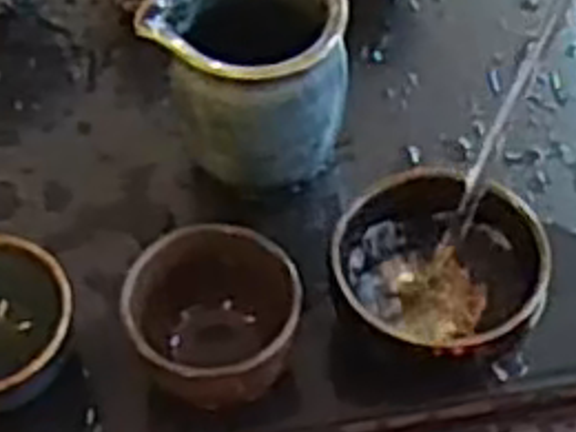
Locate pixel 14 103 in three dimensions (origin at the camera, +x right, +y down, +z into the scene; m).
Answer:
(-0.118, -0.049, 0.558)

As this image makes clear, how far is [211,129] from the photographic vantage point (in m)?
0.49

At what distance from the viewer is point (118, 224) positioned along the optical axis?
0.52 meters

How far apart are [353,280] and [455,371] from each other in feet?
0.21

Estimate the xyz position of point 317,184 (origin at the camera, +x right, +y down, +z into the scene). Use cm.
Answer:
(1.2, -1.2, 52.6)

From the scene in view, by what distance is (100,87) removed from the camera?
561mm

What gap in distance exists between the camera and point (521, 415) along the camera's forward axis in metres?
0.48

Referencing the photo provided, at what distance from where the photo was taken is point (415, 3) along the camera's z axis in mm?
586

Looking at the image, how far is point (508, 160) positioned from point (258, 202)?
0.342 ft

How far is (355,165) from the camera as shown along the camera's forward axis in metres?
0.53

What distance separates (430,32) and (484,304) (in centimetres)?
15.1

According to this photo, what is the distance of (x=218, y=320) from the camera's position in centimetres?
47.0

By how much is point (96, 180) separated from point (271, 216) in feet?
0.24

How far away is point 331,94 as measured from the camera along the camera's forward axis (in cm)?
49.7

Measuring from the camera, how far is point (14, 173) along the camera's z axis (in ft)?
1.75

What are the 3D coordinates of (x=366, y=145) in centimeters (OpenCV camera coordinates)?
(3.2, -2.9, 53.8)

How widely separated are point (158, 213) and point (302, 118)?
7.5 cm
